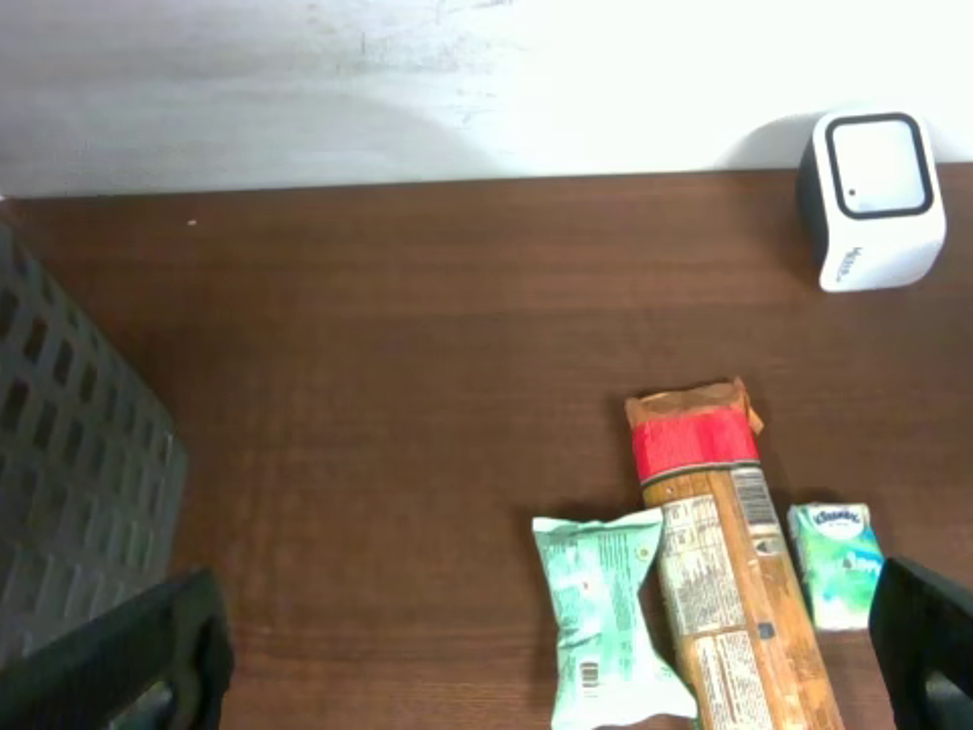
forward distance from fingertips along the approach axis to the green packet at [842, 560]:
9.7 inches
forward TCP travel left to the dark basket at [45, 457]:
8.0 inches
the dark basket offset from gripper (L/R):
10.1 inches to the left
the green packet at [842, 560] L/R of the fingertips:
right
